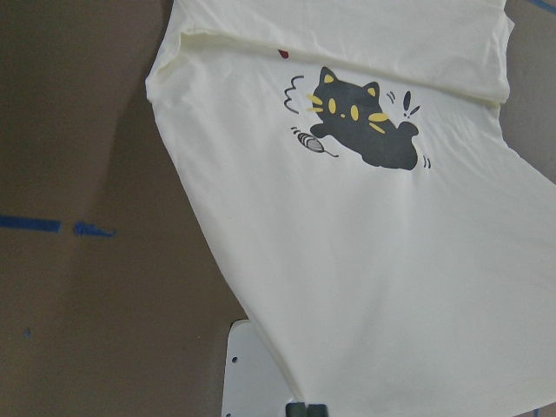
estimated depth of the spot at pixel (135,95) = 39.3 centimeters.
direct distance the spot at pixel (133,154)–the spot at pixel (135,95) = 5.6 centimeters.
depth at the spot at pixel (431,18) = 51.2 centimeters.
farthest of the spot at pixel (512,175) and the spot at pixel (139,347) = The spot at pixel (512,175).
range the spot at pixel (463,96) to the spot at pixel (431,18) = 10.9 centimeters.
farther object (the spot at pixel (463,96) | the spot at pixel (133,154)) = The spot at pixel (463,96).
